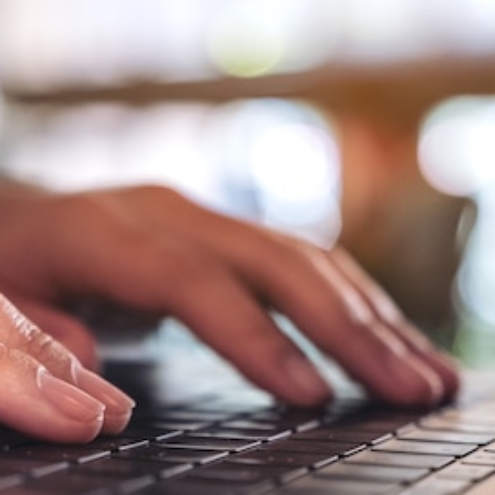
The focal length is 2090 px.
farther from camera (the keyboard key at (x=448, y=435) vs the laptop keyboard at (x=208, y=474)): The keyboard key.
camera depth of the dark key cap at (x=401, y=459): 0.32 meters.
pixel (x=139, y=202) observed depth: 0.46 meters.
pixel (x=366, y=341) z distance from camera: 0.42 meters.
pixel (x=0, y=232) camera distance: 0.49 meters.
depth of pixel (x=91, y=272): 0.46 meters.
d(the laptop keyboard at (x=208, y=474), the keyboard key at (x=448, y=435)): 0.07 meters.
